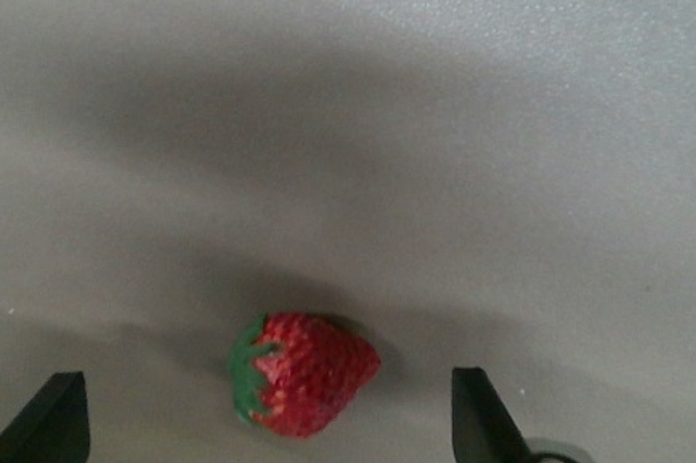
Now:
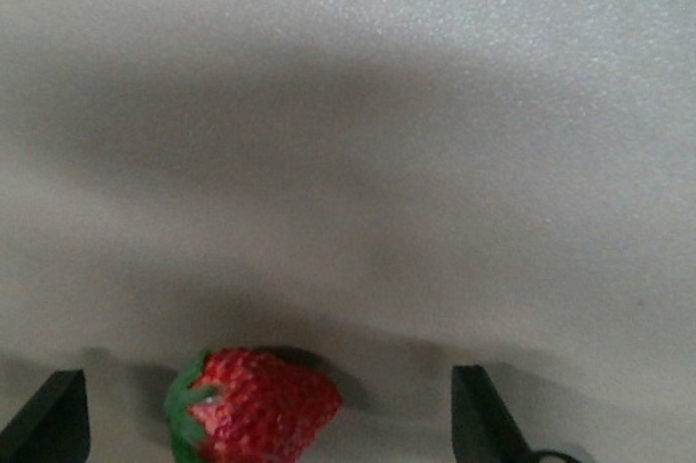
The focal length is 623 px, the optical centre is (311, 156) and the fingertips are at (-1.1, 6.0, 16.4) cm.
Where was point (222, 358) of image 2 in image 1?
[279, 320]
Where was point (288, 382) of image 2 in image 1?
[337, 343]
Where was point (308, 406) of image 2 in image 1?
[354, 364]
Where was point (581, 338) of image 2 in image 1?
[592, 318]
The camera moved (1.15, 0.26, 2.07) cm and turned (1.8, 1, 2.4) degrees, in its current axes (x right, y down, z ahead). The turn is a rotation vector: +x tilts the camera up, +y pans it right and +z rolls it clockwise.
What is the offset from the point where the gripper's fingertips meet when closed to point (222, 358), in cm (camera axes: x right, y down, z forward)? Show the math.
In image 1: (279, 320)
Lens distortion: small
Corrected for the turn = (279, 320) rotated by (-1.8, -1, -2.4) degrees = (275, 343)
Shift in x = 275 − 222 = 53 px
Pixels from centre = 275 − 311 = -36 px
Depth = (focal length × move right − pixels from centre × move ahead) / shift = (623 × 1.15 − (-36) × 2.07) / 53 = (716.45 − (-74.52)) / 53 = 790.97 / 53 = 14.9 cm
Right of the camera = (x − centre x) × depth / focal length = (222 − 311) × 14.9 / 623 = -2.1 cm
Down from the camera = (y − centre y) × depth / focal length = (358 − 156) × 14.9 / 623 = 4.8 cm
From the fingertips = (right, down, depth) − fingertips = (-2.1, 4.8, 14.9) − (-1.1, 6.0, 16.4) = (-1.0, -1.2, -1.5) cm
Between the fingers? maybe
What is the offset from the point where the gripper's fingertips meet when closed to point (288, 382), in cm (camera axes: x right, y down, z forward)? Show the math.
In image 1: (337, 343)
Lens distortion: small
Corrected for the turn = (337, 343) rotated by (-1.8, -1, -2.4) degrees = (335, 363)
Shift in x = 335 − 288 = 47 px
Pixels from centre = 335 − 311 = 24 px
Depth = (focal length × move right − pixels from centre × move ahead) / shift = (623 × 1.15 − 24 × 2.07) / 47 = (716.45 − 49.68) / 47 = 666.77 / 47 = 14.2 cm
Right of the camera = (x − centre x) × depth / focal length = (288 − 311) × 14.2 / 623 = -0.5 cm
Down from the camera = (y − centre y) × depth / focal length = (382 − 156) × 14.2 / 623 = 5.2 cm
From the fingertips = (right, down, depth) − fingertips = (-0.5, 5.2, 14.2) − (-1.1, 6.0, 16.4) = (0.6, -0.8, -2.2) cm
Between the fingers? maybe
